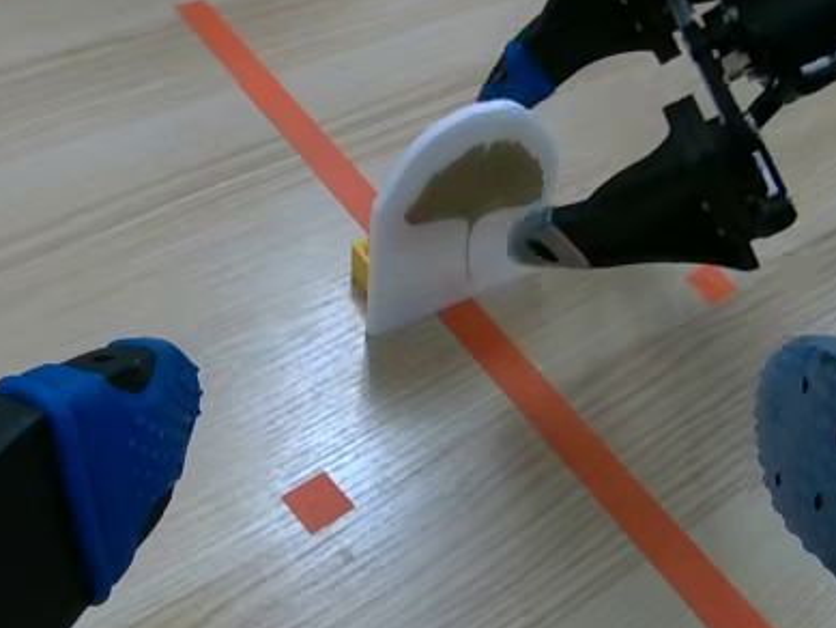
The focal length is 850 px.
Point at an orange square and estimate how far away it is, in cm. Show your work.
Position in the image: (319, 502)
Endpoints: (297, 517), (339, 486)
Apparent size = √((339 − 297)² + (517 − 486)²) = 52 px
Physical size ≈ 2.0 cm
Distance from the camera = focal length × physical size ÷ apparent size = 850 × 2.0 ÷ 52 = 32.7 cm
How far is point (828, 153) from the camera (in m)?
0.475
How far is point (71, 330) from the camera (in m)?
0.363
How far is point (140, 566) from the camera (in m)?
0.302
